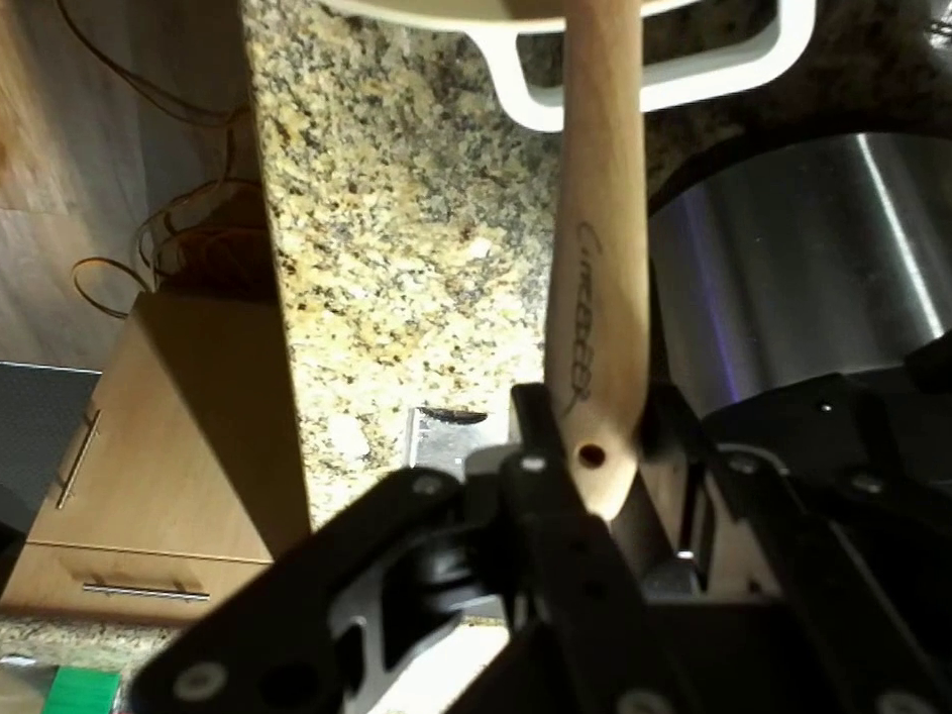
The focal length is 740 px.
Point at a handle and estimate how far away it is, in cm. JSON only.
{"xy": [721, 72], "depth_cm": 19.1}
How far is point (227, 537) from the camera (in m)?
1.312
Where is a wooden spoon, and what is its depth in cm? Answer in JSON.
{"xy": [596, 336], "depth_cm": 16.3}
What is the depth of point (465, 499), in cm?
12.5
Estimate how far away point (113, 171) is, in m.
1.523
